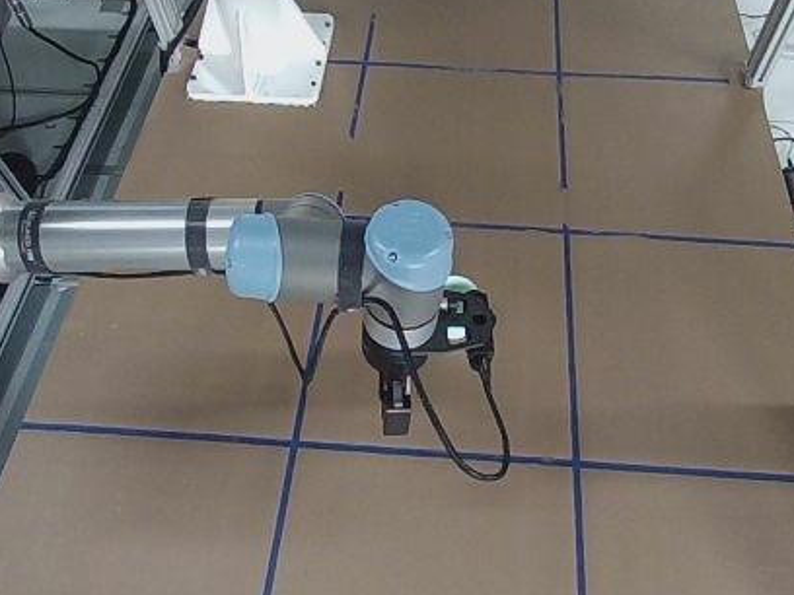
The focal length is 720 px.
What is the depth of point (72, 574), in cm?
92.8
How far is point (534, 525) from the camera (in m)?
0.960
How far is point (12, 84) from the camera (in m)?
2.462
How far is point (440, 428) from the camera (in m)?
1.035
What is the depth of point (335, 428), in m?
1.038
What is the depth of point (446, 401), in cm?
106.0
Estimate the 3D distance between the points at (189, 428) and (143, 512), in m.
0.123
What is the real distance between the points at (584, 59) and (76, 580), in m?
1.267
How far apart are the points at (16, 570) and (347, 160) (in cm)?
80.2
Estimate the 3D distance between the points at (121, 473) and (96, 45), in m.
2.074
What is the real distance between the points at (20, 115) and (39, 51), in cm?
30.2
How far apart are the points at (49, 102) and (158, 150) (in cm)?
138.8
